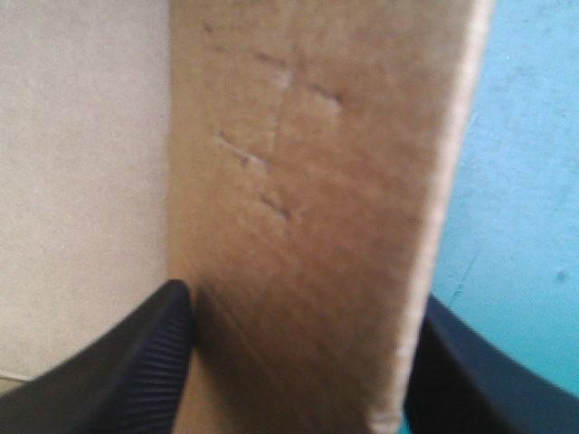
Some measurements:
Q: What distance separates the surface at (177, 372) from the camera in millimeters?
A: About 107mm
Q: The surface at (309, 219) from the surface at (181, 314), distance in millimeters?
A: About 46mm
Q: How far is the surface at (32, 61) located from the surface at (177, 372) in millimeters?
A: About 117mm
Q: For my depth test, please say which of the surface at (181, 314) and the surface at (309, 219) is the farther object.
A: The surface at (181, 314)
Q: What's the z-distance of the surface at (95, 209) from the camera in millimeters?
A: About 165mm
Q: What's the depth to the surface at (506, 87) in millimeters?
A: About 150mm
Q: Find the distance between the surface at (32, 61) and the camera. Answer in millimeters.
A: About 154mm
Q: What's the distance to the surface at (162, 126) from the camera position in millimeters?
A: About 156mm
